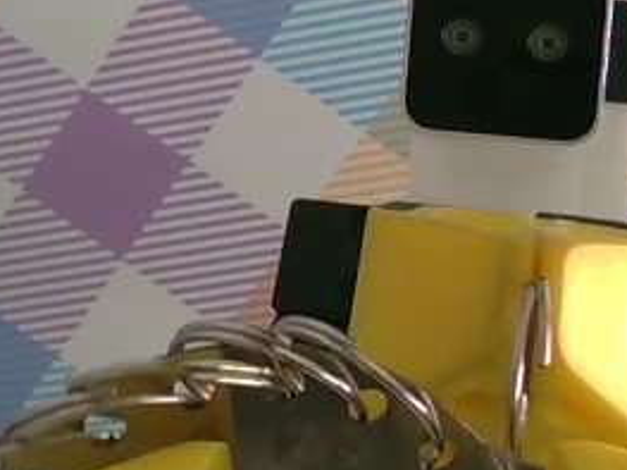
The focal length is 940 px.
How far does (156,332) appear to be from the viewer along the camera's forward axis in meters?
0.69

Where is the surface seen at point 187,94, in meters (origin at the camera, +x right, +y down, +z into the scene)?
(-0.087, -0.098, 0.651)

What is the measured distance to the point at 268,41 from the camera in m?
0.64

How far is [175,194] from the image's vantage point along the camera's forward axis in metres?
0.67

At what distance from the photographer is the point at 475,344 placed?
109 mm

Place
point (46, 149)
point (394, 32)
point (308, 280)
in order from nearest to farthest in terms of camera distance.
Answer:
point (308, 280)
point (394, 32)
point (46, 149)

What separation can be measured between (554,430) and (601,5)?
0.361 feet

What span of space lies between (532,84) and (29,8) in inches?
21.03

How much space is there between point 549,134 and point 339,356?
10.6cm

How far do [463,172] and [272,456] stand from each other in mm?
107

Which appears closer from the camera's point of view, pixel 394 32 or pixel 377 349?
pixel 377 349

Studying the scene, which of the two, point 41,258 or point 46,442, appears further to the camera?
point 41,258

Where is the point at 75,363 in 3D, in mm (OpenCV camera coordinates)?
(-172, 92, 707)

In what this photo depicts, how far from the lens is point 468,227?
0.12 meters

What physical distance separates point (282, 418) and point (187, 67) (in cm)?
56.8

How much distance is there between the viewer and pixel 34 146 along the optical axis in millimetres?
673

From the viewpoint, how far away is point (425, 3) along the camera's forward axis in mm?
192

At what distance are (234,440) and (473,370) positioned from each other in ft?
0.09

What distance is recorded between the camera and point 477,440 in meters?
0.11

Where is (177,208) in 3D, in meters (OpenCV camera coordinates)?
(-0.095, -0.020, 0.671)

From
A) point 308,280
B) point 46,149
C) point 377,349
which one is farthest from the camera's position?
point 46,149

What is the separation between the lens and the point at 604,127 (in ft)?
0.64

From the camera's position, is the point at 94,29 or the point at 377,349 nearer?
the point at 377,349
